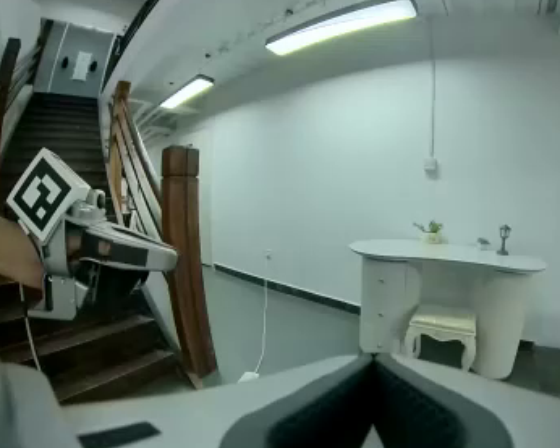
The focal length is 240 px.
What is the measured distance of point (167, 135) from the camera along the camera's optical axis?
17.189 feet

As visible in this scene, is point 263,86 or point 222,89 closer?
point 263,86

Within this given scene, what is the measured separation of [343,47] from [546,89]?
1.878 meters

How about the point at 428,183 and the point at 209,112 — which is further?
the point at 209,112

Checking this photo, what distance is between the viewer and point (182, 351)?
151.0 centimetres

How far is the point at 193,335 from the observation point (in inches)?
57.24

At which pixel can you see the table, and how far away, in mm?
[447, 254], 1178 mm

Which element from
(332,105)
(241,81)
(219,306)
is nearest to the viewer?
(332,105)

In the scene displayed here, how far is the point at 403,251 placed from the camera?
4.389 ft

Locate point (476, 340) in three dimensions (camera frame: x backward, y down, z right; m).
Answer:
(-1.055, 0.737, 1.144)

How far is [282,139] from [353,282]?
171.7 centimetres

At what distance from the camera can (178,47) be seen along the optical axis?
2569mm

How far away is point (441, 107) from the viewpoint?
1.492m

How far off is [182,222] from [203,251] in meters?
2.920

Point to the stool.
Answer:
[441,337]

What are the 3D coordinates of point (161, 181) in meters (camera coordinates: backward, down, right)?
(-1.457, -0.239, -0.694)

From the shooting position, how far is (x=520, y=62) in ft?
3.310

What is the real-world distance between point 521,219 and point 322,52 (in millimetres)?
2483

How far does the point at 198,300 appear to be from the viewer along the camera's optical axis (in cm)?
148.2
